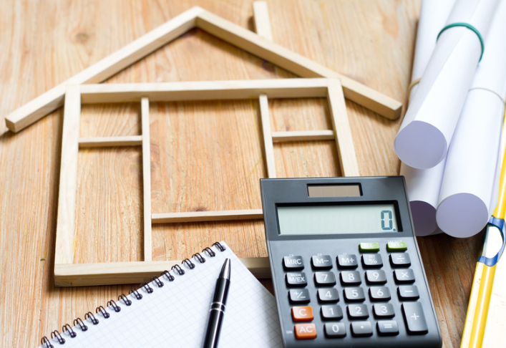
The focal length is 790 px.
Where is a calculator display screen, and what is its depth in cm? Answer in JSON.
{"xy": [337, 219], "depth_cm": 59.5}
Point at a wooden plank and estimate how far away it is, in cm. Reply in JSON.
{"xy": [203, 89], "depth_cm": 70.2}
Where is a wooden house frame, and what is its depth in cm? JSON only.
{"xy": [177, 94], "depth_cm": 70.3}
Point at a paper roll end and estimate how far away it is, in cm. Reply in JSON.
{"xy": [461, 215], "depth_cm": 59.5}
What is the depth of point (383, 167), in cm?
68.4
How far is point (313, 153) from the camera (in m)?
0.687
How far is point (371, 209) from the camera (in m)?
0.599
